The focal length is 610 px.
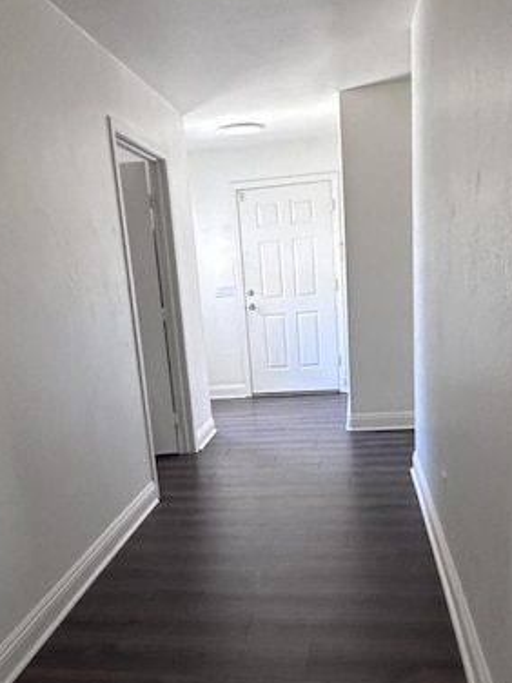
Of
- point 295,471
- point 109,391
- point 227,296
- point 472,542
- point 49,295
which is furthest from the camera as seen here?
point 227,296

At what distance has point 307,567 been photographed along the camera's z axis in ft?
8.40

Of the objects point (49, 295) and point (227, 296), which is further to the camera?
point (227, 296)

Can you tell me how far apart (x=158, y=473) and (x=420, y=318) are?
6.54ft

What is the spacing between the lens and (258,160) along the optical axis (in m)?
6.29

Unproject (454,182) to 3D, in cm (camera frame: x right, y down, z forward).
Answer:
(66, -50, 217)

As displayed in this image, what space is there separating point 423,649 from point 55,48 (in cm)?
275

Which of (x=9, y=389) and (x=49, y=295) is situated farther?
(x=49, y=295)

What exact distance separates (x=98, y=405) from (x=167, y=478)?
1272 millimetres

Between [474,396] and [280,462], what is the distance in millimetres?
2456

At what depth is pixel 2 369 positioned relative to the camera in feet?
6.87

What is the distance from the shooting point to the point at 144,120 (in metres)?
3.91

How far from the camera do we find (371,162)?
450cm

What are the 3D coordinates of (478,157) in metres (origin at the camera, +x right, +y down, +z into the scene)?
(0.59, -0.47, 1.75)

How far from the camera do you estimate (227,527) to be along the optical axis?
3.09 m

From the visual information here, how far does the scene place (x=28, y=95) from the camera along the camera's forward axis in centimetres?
250

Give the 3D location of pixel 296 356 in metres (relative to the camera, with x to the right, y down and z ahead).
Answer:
(0.41, 0.22, 6.39)

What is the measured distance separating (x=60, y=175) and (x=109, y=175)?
0.58 m

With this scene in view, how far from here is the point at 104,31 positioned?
314 cm

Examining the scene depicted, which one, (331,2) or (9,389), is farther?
(331,2)

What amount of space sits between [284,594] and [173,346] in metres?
2.34

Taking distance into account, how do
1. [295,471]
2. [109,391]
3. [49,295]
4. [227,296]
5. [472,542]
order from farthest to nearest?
[227,296] → [295,471] → [109,391] → [49,295] → [472,542]

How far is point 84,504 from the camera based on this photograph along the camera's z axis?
2.62 metres
